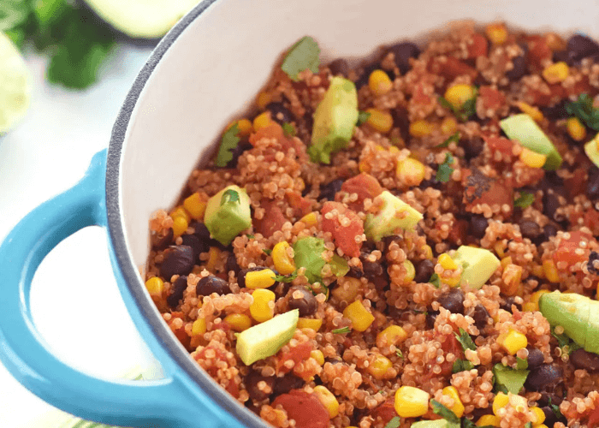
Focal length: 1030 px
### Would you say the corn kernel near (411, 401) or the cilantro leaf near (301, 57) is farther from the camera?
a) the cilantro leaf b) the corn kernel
a

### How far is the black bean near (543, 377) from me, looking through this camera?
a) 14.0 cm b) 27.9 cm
b

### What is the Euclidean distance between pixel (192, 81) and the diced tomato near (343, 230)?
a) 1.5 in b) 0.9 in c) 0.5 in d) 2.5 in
d

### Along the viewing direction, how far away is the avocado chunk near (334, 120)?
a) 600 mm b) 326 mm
b

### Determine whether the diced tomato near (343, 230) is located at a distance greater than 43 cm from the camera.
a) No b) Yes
a

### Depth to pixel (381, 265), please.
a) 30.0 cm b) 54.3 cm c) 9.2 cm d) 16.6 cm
a

